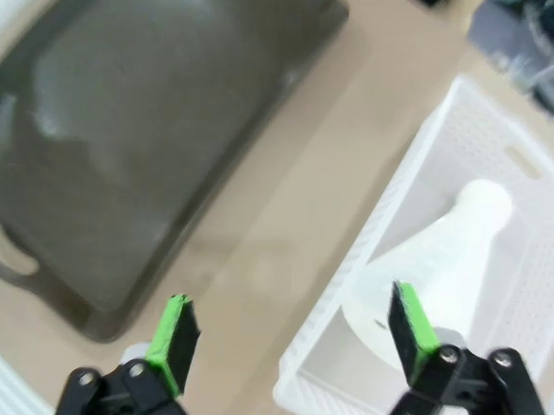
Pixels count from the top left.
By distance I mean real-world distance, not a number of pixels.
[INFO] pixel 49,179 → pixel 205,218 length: 15.1 centimetres
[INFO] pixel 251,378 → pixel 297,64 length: 28.0 centimetres
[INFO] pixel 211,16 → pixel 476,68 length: 30.4 centimetres
